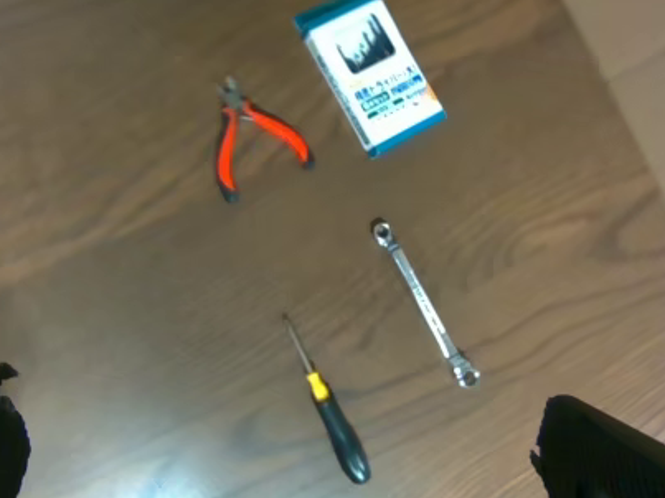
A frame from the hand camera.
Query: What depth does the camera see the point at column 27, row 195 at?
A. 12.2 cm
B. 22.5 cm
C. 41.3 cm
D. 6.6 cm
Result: C
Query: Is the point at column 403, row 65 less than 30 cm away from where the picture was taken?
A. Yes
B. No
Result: B
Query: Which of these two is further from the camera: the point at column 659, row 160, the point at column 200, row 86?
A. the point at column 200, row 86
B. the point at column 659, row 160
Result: B
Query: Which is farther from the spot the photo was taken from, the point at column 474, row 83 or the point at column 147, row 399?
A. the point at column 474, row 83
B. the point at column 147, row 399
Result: A
